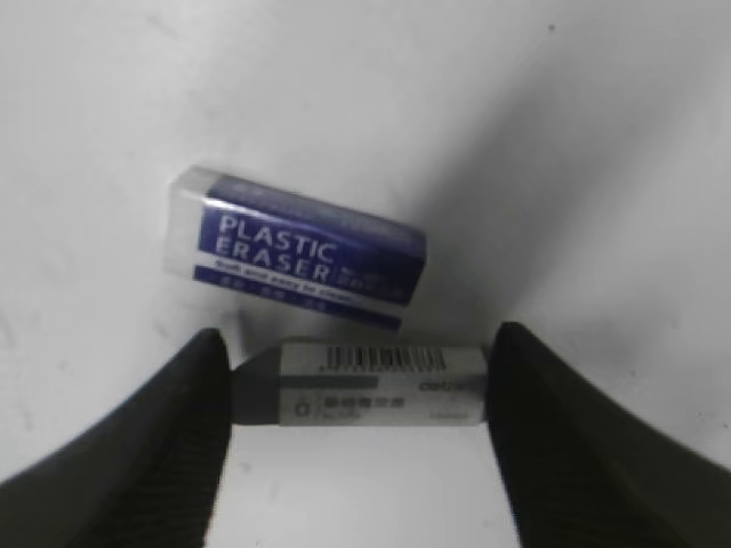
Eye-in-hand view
from the fingertips to the blue-and-white eraser, what's the x, y, z offset in inches? axes are x right, y down, z forward.
Answer: (-0.9, -1.1, -0.5)
What are the camera-frame x, y, z coordinates of the white label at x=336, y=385, in inches? The axes are x right, y down, z forward.
Answer: (-0.2, 1.1, 4.5)
